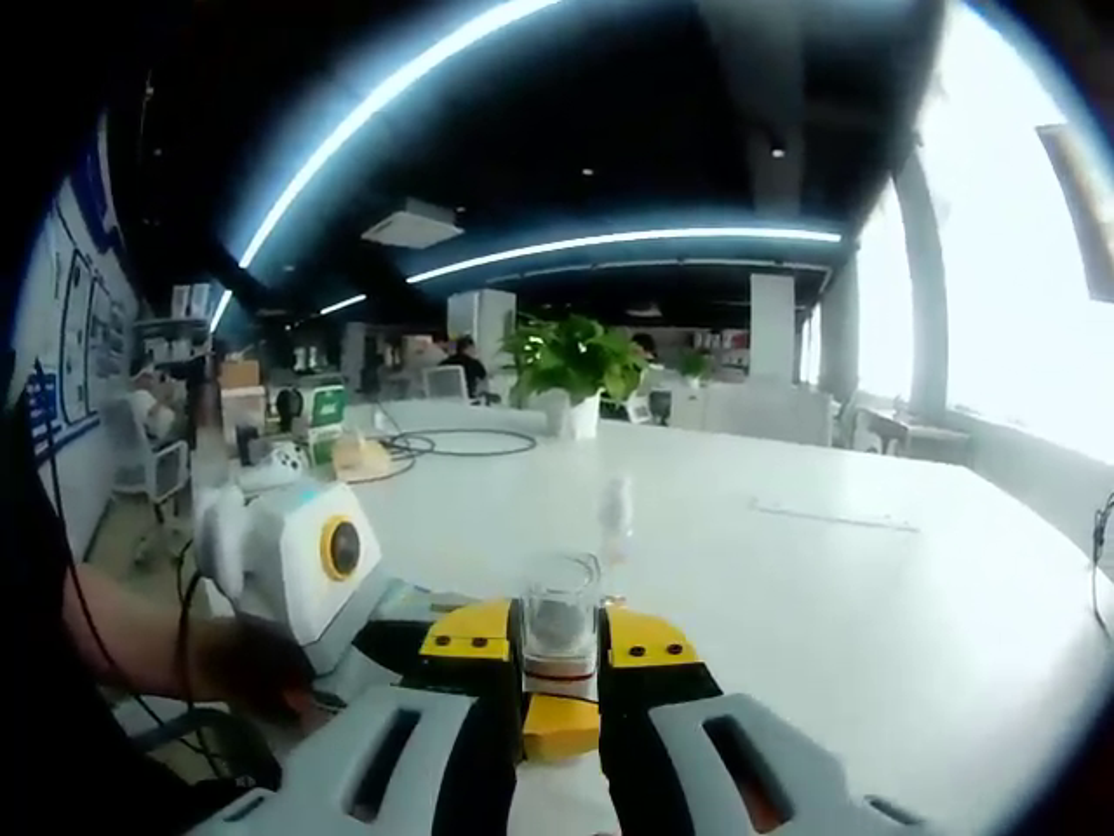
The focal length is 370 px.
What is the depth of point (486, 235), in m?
3.717
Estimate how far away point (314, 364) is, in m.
4.613
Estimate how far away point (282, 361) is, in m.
4.320
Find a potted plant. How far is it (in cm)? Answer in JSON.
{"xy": [570, 357], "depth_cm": 84.3}
